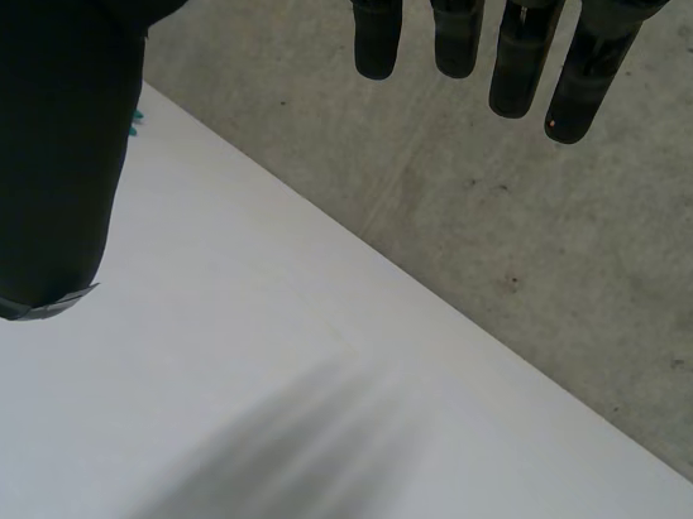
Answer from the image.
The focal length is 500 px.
farther from viewpoint the spot at (60, 370) vs the spot at (130, 236) ... The spot at (130, 236)
Euclidean distance the spot at (130, 236) to the spot at (60, 370) ... 0.167 m
the spot at (377, 269) distance to camera ... 0.644 m
the spot at (262, 129) z-depth ... 0.771 m
